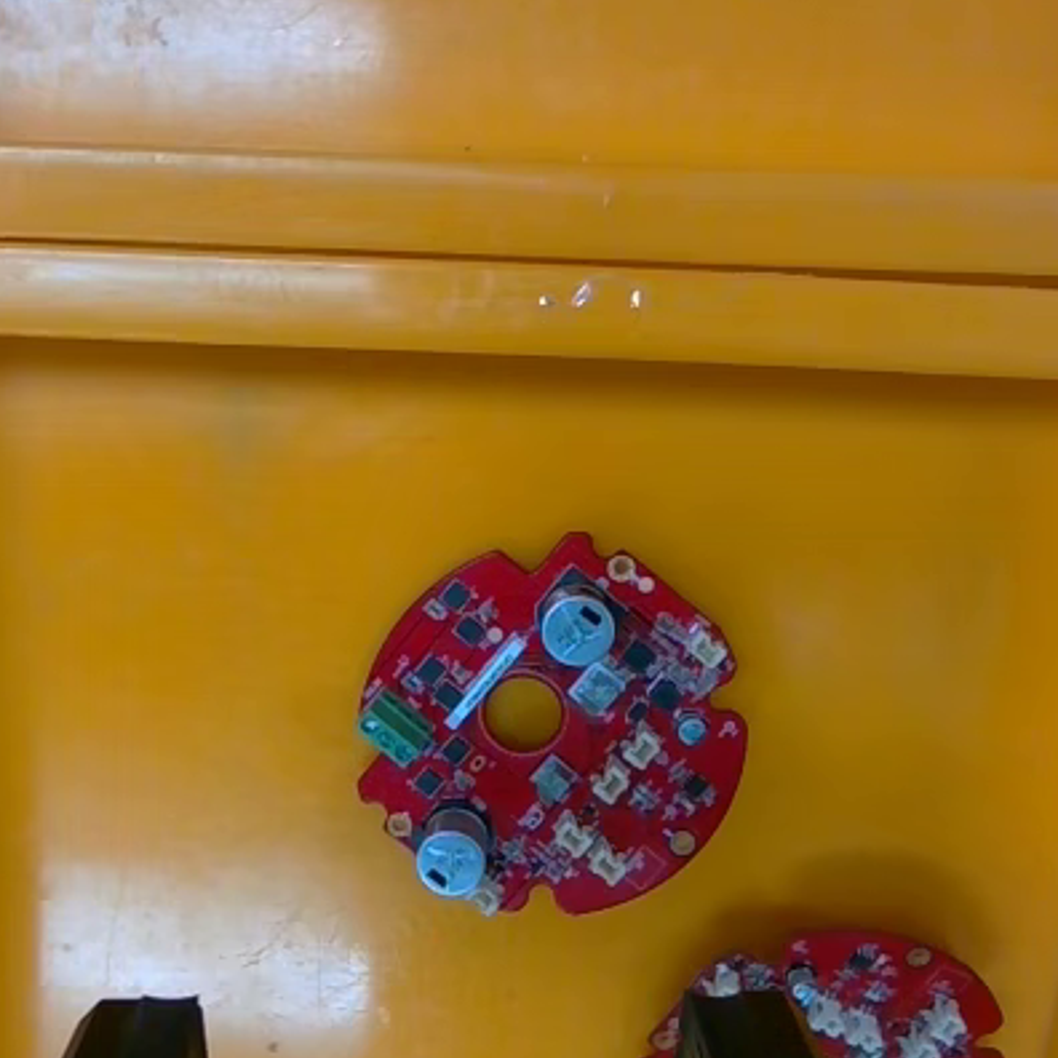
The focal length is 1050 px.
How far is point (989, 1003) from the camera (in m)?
0.268
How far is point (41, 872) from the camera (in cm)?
27.2
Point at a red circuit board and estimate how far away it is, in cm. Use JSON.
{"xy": [637, 762], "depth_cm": 25.1}
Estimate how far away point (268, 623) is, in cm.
25.5
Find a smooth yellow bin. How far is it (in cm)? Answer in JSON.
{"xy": [201, 217], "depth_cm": 17.1}
